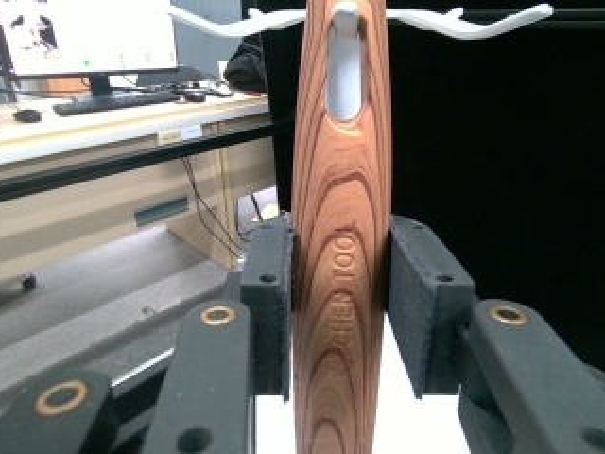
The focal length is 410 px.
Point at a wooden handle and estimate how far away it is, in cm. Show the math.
Pixel: (343, 148)
Opposite edges: (295, 227), (386, 227)
Size in the image = 386 - 295 = 91 px
Physical size ≈ 2.2 cm
Distance = focal length * physical size / size in the image = 410 * 2.2 / 91 = 9.9 cm
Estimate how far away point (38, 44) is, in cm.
137.5
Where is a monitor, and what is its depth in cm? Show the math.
Pixel: (95, 40)
Opposite edges: (0, 48), (174, 48)
Size in the image = 174 - 0 = 174 px
Physical size ≈ 59.5 cm
Distance = focal length * physical size / size in the image = 410 * 59.5 / 174 = 140.2 cm
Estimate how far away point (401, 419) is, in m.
0.46
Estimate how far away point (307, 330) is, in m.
0.10
